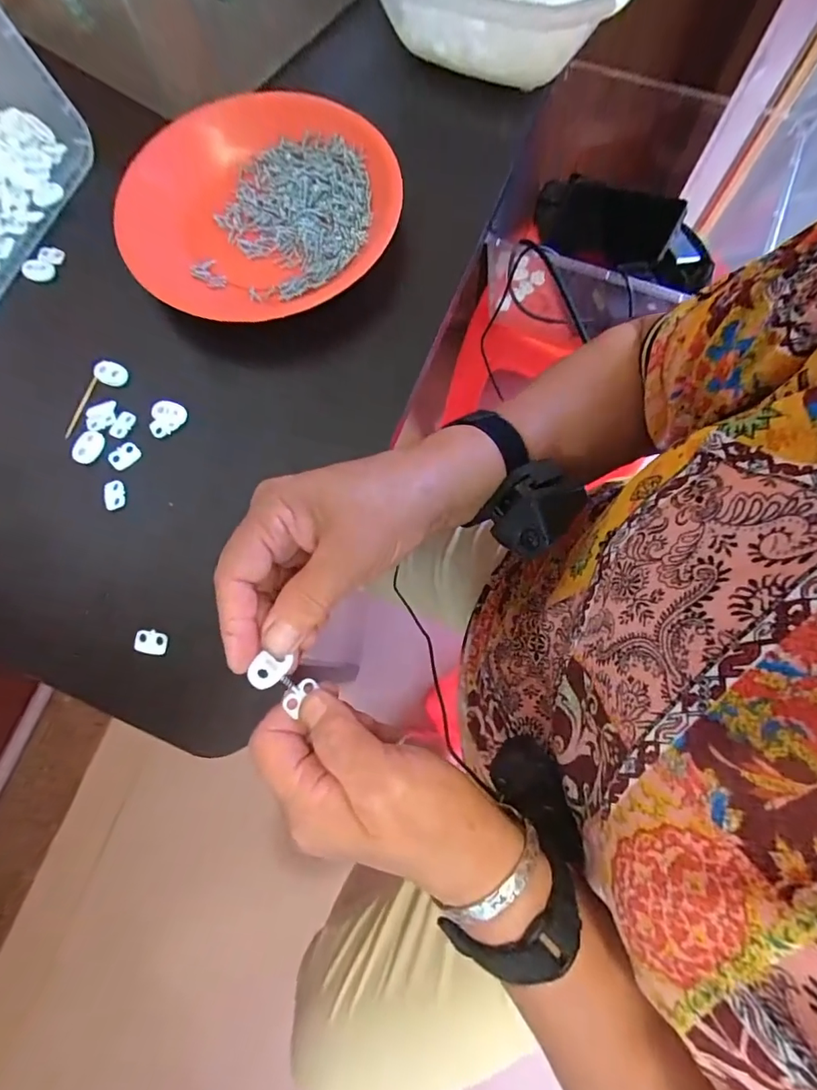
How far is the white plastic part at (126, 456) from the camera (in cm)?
30.9
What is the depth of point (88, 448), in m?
0.30
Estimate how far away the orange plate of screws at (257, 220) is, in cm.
33.6
